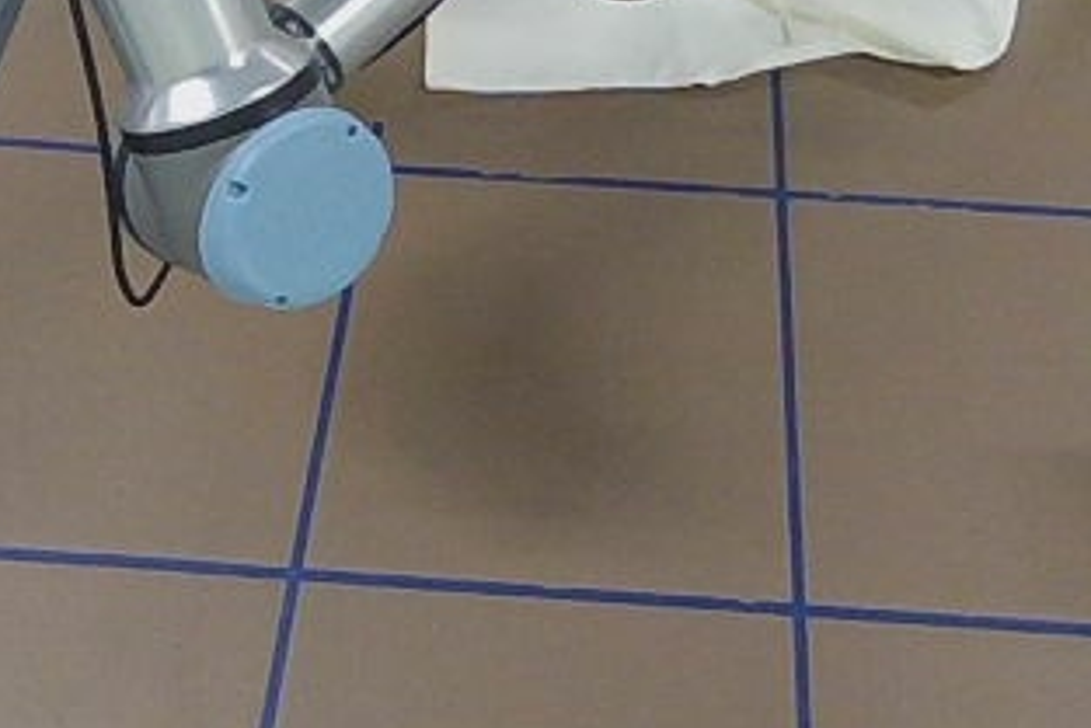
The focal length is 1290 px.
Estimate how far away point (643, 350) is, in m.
1.140
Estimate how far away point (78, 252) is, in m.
1.198
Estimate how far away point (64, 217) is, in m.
1.219
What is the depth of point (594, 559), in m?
1.030
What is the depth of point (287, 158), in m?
0.687
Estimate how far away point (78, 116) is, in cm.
128.6
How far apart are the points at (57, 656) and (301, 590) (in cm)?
18.8
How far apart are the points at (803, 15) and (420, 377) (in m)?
0.566
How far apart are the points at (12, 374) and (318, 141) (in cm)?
57.4
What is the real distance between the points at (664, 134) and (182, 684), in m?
0.662
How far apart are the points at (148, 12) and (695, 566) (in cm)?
62.1
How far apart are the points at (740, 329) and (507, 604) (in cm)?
32.2
